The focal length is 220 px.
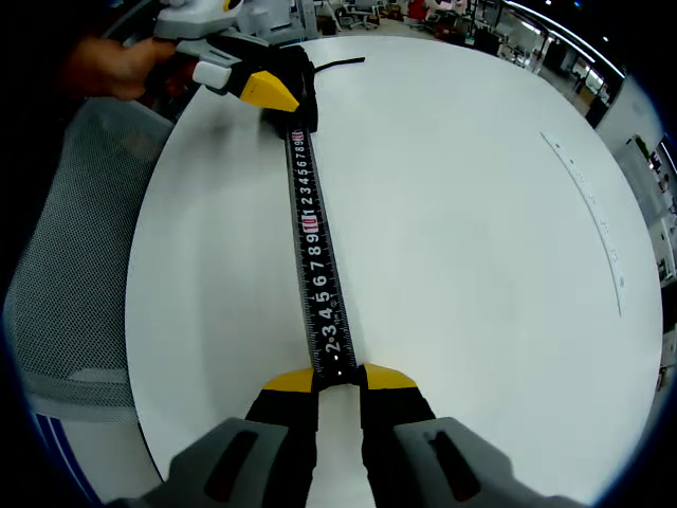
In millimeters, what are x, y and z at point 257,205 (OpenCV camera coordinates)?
(-68, -45, 168)

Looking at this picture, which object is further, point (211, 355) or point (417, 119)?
point (417, 119)

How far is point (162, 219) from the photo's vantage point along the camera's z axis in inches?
6.87

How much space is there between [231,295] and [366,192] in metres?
0.126

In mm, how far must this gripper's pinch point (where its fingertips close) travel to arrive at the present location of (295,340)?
36

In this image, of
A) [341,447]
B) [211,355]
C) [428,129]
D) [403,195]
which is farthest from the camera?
[428,129]

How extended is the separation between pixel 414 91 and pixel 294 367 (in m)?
0.327

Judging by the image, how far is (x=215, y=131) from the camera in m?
0.215

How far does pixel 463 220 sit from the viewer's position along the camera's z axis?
152 millimetres

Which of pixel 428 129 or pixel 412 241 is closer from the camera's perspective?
pixel 412 241

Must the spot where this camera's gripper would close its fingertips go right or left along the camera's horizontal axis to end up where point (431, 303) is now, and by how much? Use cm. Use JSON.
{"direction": "right", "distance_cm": 5.4}

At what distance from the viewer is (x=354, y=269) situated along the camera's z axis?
0.145 m

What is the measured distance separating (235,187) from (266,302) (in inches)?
4.31

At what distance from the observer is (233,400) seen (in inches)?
4.68

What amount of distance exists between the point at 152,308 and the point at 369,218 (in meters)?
0.203

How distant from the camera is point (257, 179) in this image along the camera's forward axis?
6.98 inches

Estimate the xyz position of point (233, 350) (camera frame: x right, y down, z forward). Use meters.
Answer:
(-0.074, 0.061, 0.131)

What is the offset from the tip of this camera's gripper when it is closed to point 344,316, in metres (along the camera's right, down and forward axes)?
(-0.003, -0.032, -0.007)

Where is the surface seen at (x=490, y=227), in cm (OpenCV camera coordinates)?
(11.9, -2.8, 14.9)

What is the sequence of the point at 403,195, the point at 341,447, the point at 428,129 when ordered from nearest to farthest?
the point at 341,447, the point at 403,195, the point at 428,129

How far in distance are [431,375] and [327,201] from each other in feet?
0.464

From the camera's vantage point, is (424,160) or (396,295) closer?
(396,295)

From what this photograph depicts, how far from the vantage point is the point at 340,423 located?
0.369ft

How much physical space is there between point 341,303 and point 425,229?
0.082 m

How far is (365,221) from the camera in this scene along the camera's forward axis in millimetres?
156

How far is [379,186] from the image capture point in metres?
0.166

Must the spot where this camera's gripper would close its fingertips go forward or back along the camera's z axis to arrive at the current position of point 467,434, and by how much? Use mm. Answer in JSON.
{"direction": "back", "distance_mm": 81}
